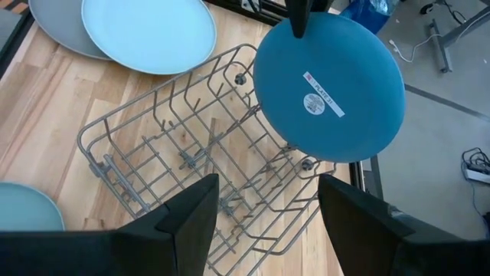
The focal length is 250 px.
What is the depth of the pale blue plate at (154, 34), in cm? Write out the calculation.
Real size ≈ 24.9 cm
Edge pixels: (90, 37), (215, 37)
Size in the image = 215 − 90 = 125 px
Distance = focal length × real size ÷ size in the image = 250 × 24.9 ÷ 125 = 49.8 cm
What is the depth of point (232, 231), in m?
0.452
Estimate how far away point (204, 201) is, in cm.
7.7
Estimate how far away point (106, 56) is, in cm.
48.1
